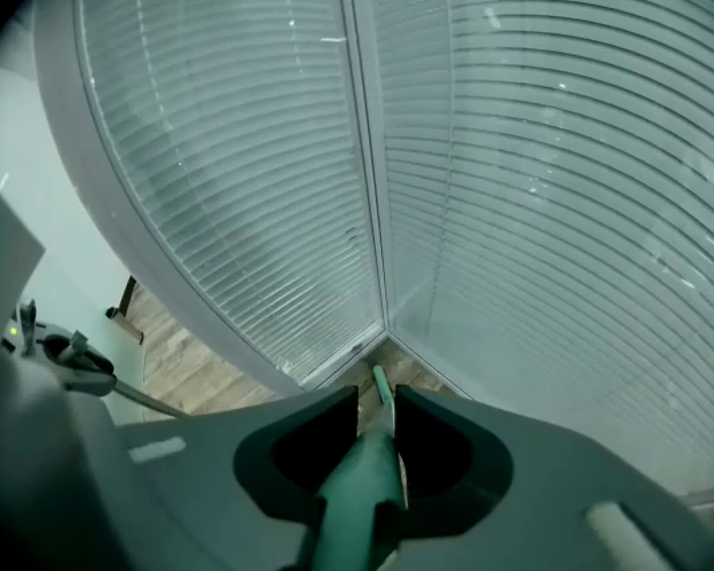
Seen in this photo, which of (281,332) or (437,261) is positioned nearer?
(437,261)

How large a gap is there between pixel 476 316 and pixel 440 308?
0.352 ft

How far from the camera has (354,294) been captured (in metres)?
0.646

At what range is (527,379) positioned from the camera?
0.363 meters

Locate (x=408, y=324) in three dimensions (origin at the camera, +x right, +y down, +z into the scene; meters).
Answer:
(0.186, 0.141, 0.712)

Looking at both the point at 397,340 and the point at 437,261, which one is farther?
the point at 397,340

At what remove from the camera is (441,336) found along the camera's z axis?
22.65 inches

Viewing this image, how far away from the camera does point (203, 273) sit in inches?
12.55

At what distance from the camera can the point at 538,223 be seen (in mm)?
217

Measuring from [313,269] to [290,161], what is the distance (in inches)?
9.64

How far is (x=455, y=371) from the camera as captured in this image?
62.1 cm

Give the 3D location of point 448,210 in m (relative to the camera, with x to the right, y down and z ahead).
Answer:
(0.165, -0.138, 0.335)

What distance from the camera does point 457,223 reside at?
1.097ft

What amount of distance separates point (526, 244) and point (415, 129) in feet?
0.866

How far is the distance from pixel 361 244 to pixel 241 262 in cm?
29.3

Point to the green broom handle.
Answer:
[353,518]

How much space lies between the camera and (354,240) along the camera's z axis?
0.510 meters

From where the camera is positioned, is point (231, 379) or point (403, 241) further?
point (231, 379)
